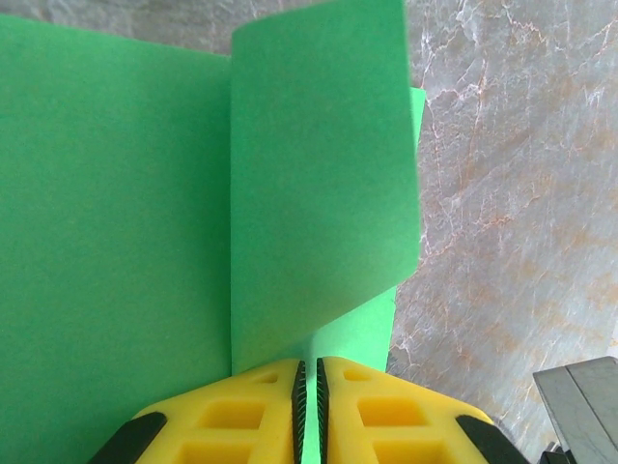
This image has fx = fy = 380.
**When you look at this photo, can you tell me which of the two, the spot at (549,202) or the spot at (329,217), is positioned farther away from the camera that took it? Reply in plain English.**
Comparing how far the spot at (549,202) and the spot at (329,217) are from the camera, the farther is the spot at (549,202).

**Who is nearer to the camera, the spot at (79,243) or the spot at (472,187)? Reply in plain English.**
The spot at (79,243) and the spot at (472,187) differ in depth, and the closer of them is the spot at (79,243).

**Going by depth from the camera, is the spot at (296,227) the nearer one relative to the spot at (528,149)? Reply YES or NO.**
YES

